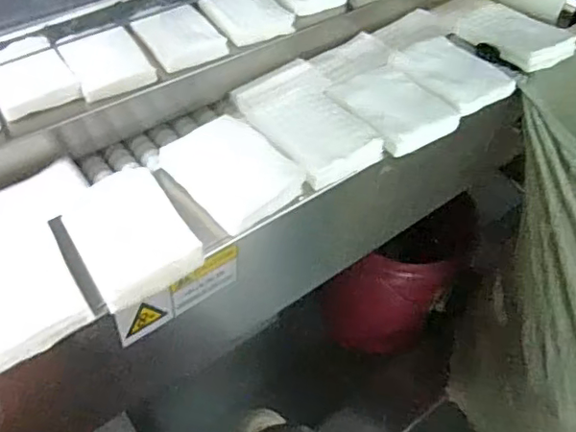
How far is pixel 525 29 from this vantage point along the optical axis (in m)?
0.60

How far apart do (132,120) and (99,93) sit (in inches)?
2.53

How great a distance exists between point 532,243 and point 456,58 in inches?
11.52

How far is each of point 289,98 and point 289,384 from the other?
2.710 ft

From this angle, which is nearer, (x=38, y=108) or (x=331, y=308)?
(x=38, y=108)

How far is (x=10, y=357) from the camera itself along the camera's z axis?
346 millimetres

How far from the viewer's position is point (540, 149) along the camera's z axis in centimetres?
62.5

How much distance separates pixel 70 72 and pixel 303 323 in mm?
821

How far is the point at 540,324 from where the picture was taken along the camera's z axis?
83.1 cm

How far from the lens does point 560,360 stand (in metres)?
0.84

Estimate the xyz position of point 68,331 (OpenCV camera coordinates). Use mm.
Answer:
(-142, 73, 366)

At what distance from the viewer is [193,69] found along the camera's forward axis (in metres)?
0.58

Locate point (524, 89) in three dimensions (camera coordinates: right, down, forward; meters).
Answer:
(0.236, -0.130, 0.599)

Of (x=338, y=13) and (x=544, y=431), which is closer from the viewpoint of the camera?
(x=338, y=13)

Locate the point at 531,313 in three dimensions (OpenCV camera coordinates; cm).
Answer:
(33.0, 13.0, 84.4)

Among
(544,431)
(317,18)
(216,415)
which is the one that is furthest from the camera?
(216,415)

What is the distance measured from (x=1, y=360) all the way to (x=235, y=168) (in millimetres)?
215

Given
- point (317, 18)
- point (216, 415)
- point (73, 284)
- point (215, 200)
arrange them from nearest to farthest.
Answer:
point (73, 284), point (215, 200), point (317, 18), point (216, 415)

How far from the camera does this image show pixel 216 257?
0.43 m

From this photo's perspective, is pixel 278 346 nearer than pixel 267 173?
No

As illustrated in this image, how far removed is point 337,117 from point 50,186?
25.6 centimetres

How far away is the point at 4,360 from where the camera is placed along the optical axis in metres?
0.34

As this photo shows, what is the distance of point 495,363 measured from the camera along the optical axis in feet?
3.48
